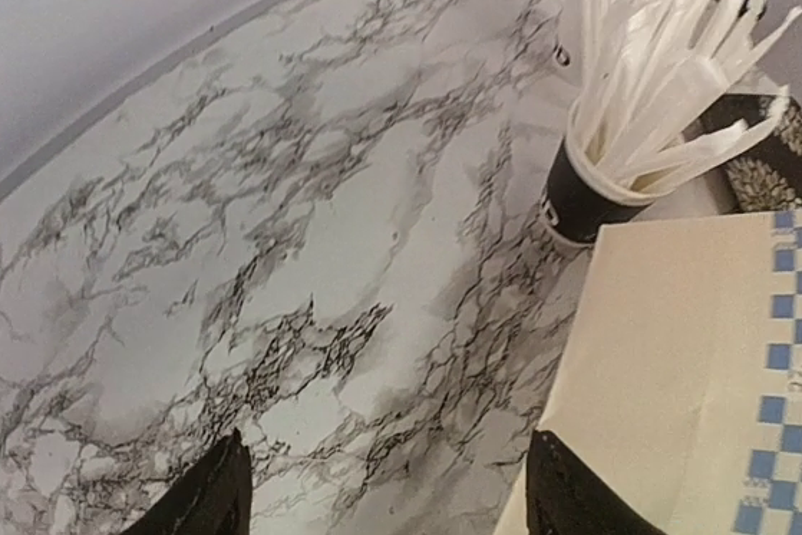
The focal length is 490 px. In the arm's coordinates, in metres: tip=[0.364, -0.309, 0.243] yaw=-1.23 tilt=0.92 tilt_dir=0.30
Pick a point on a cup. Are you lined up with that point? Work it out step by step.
Cup: pixel (580, 200)
Going straight down, the gripper lands at: (372, 451)
Gap right in the picture ≈ 0.137 m
Gap up in the picture ≈ 0.150 m
Picture right, in the arm's axes = (cos(yaw), sin(yaw)) = (cos(-1.23), sin(-1.23)) = (0.334, -0.942)
Picture up, in the arm's axes = (-sin(yaw), cos(yaw)) = (0.942, 0.334)
Move = gap right · picture right + gap up · picture up = 0.137 · (0.334, -0.942) + 0.150 · (0.942, 0.334) = (0.187, -0.079) m
Goal = tip + move = (0.364, -0.309) + (0.187, -0.079) = (0.551, -0.388) m
Distance to move = √(0.187² + (-0.079)²) = 0.203 m
Lined up (within 0.02 m)? 0.203 ≥ 0.02, so no
